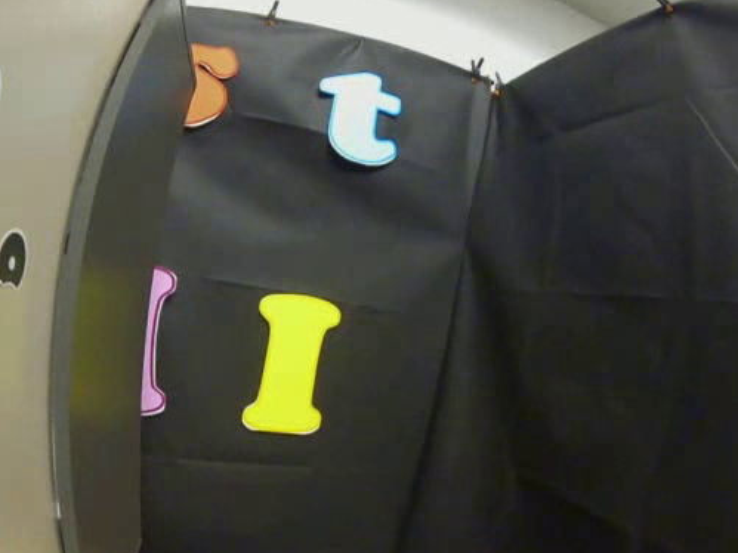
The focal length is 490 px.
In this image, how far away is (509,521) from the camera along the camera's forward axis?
669 mm

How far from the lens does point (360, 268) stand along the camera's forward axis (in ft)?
2.915

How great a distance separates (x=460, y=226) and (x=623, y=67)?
0.525m

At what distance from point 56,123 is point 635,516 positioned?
2.535 feet

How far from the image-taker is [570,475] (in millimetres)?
599

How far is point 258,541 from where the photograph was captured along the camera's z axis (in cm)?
75.1

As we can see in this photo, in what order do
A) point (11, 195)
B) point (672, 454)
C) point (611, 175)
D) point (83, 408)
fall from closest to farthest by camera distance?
point (11, 195)
point (83, 408)
point (672, 454)
point (611, 175)

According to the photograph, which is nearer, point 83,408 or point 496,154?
point 83,408

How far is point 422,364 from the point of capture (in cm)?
91.2

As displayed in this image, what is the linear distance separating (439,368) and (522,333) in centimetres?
21.0

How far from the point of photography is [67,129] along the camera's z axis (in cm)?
28.9

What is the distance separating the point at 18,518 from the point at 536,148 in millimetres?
1007

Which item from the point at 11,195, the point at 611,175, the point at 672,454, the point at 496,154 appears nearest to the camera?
the point at 11,195

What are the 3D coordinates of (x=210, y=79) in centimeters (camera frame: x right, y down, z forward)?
(-29.1, -45.6, 82.1)

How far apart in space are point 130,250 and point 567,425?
25.67 inches

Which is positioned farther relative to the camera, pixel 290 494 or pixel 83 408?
pixel 290 494

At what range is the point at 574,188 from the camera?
770 mm

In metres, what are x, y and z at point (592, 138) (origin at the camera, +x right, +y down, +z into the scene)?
(0.396, -0.300, 0.753)

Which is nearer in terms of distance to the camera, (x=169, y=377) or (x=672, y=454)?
(x=672, y=454)

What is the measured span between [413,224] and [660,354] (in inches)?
21.69

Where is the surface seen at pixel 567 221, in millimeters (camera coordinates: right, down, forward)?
(340, -122, 768)

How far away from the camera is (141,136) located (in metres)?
0.432

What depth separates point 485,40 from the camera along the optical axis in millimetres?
1195
